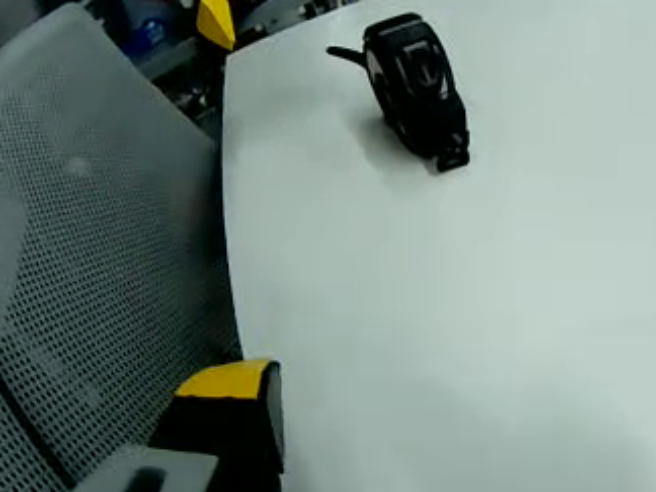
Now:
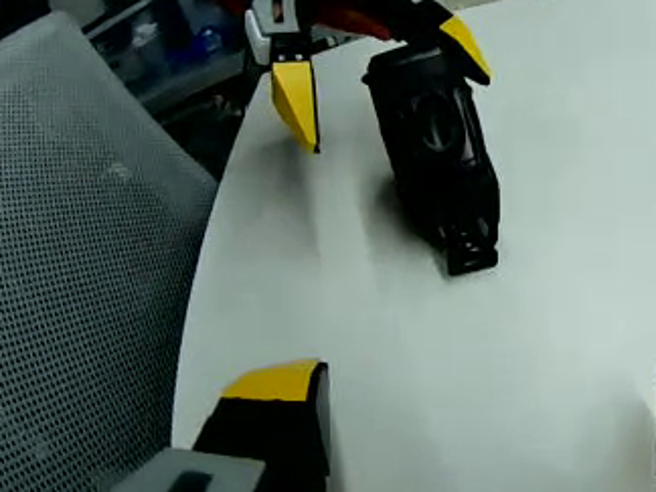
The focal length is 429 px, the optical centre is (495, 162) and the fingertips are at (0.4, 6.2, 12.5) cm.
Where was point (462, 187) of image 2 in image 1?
[440, 112]
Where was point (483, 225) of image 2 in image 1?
[458, 138]
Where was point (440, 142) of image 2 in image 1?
[429, 79]
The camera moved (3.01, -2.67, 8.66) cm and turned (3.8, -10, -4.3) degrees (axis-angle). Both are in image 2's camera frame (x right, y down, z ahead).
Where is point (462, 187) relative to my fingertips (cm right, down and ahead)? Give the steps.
Same point in image 1: (440, 112)
Lens distortion: small
With the camera's turn undone = (440, 112) rotated by (-3.8, 10, 4.3) degrees = (518, 140)
Shift in x = 518 - 462 = 56 px
Pixels from centre = 518 - 495 = 23 px
Depth = (focal length · move right - pixels from centre · move ahead) / shift = (429 · 3.01 - 23 · 8.66) / 56 = (1291.29 - 199.18) / 56 = 1092.11 / 56 = 19.5 cm
Right of the camera = (x - centre x) · depth / focal length = (462 - 495) · 19.5 / 429 = -1.5 cm
Down from the camera = (y - centre y) · depth / focal length = (187 - 162) · 19.5 / 429 = 1.1 cm
From the fingertips = (right, down, depth) - fingertips = (-1.5, 1.1, 19.5) - (0.4, 6.2, 12.5) = (-1.9, -5.1, 7.0) cm
Between the fingers? no
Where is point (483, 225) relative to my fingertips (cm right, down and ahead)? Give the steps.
Same point in image 1: (458, 138)
Lens distortion: small
With the camera's turn undone = (458, 138) rotated by (-3.8, 10, 4.3) degrees = (534, 167)
Shift in y = 167 - 225 = -58 px
Pixels from centre = 167 - 162 = 5 px
Depth = (focal length · move down - pixels from centre · move ahead) / shift = (429 · (-2.67) - 5 · 8.66) / (-58) = (-1145.43 - 43.3) / (-58) = -1188.73 / (-58) = 20.5 cm
Right of the camera = (x - centre x) · depth / focal length = (483 - 495) · 20.5 / 429 = -0.6 cm
Down from the camera = (y - centre y) · depth / focal length = (225 - 162) · 20.5 / 429 = 3.0 cm
From the fingertips = (right, down, depth) - fingertips = (-0.6, 3.0, 20.5) - (0.4, 6.2, 12.5) = (-1.0, -3.2, 8.0) cm
Between the fingers? no
